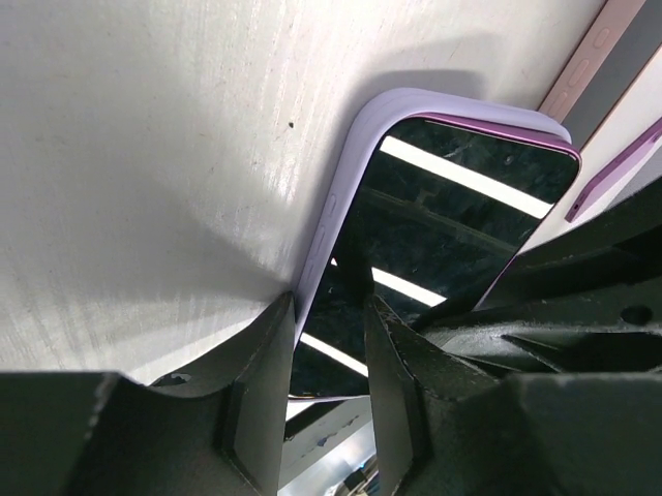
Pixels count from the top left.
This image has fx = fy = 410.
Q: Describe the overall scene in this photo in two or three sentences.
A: A dark gripper reaches in from the bottom and right of the photo, over a pale, lightly speckled surface. Near its fingers is a phone with a glossy black screen reflecting bright white strips, along with a lavender case. Other pinkish and grey items are partly visible at the right edge.
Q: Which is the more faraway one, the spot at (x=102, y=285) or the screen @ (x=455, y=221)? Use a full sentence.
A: Of the pair the spot at (x=102, y=285) and the screen @ (x=455, y=221), the one farther out is the screen @ (x=455, y=221).
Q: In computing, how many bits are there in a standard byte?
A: Eight bits
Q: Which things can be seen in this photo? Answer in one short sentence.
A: There is a phone, a lavender phone case, dark gripper fingers, a pale surface and some pinkish items at the edge.
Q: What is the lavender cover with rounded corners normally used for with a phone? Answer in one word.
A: Protection
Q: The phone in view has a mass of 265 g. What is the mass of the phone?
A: 265 g
